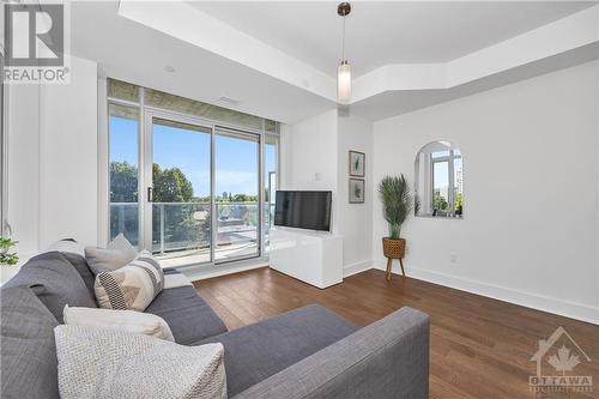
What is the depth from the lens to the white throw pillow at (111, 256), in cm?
162.0
